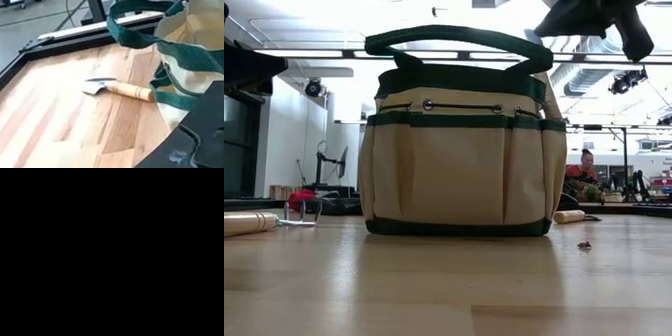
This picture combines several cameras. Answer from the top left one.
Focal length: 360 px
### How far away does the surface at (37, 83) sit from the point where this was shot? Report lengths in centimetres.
It's roughly 73.7 cm from the lens.

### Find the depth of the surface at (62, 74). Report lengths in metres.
The camera is 0.742 m from the surface at (62, 74).

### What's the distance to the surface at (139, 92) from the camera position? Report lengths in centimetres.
About 54.7 cm.

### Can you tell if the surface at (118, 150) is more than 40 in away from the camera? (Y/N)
N

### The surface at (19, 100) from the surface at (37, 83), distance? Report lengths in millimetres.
59 mm or so.

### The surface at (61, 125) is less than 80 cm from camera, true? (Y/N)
Y

